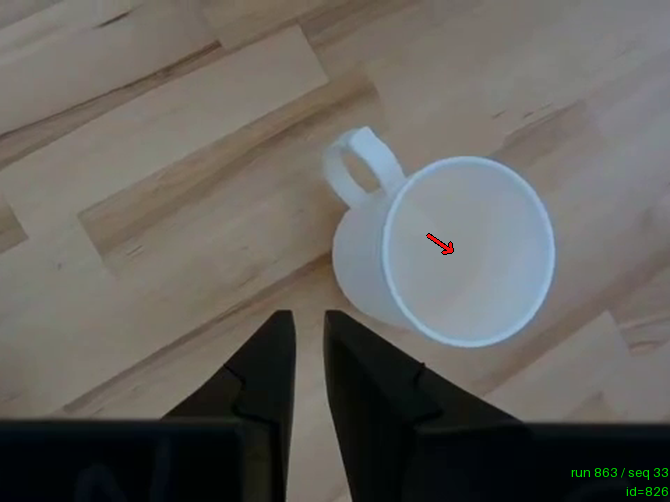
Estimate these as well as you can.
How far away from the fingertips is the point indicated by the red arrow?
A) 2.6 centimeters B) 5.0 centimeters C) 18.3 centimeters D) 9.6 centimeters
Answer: C
